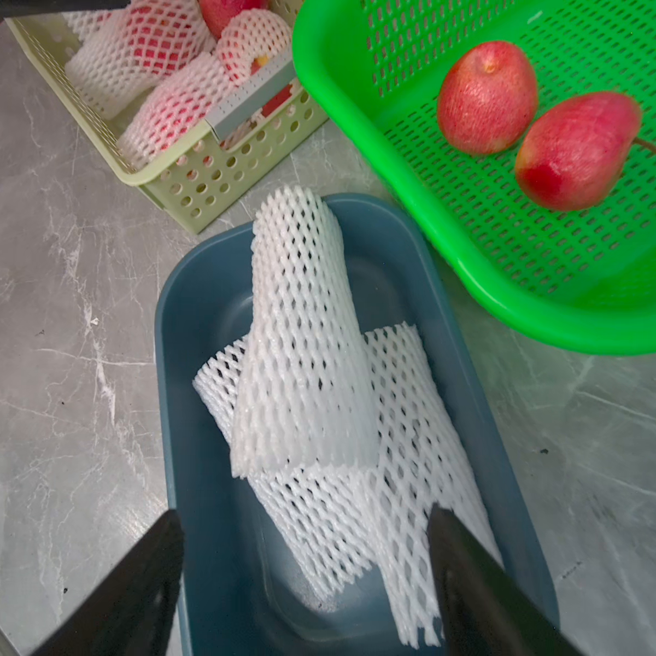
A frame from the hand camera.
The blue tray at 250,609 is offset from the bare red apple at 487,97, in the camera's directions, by 14.8 cm to the left, 29.3 cm down and 1.1 cm back.
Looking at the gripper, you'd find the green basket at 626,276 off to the right in this shot.
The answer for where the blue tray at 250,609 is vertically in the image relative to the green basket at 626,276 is down.
